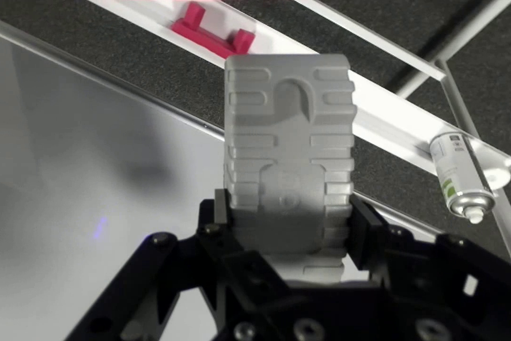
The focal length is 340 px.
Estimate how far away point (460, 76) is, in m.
1.300
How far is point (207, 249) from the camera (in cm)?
11.4
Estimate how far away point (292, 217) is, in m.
0.147
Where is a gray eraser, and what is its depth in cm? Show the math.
Position in the image: (291, 142)
Edge pixels: (289, 254), (291, 54)
Apparent span = √((291 - 289)² + (254 - 54)²) = 200 px
Physical span ≈ 8.6 cm
Depth = focal length · physical span / apparent span = 340 · 8.6 / 200 = 14.6 cm
